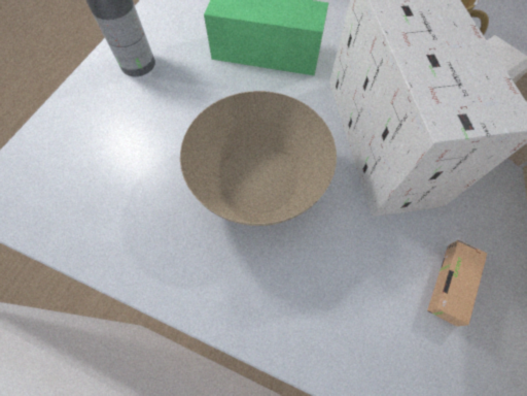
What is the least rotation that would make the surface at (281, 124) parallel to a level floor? Around 57°.
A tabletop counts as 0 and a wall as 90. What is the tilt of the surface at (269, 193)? Around 0°.
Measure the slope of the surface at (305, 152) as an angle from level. Around 53°.
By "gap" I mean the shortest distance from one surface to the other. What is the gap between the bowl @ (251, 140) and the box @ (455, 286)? Around 17 cm.
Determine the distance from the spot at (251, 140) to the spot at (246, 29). Around 17 cm.
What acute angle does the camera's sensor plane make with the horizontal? Around 25°.
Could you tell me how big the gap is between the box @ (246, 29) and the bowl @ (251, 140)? Around 12 cm.
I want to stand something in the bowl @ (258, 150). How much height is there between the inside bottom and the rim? Around 7 cm.
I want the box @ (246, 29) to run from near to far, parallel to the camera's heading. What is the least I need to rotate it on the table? Around 78°.
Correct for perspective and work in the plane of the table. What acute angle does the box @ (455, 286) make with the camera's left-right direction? Around 61°.
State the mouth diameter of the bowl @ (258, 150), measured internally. Around 18 cm.
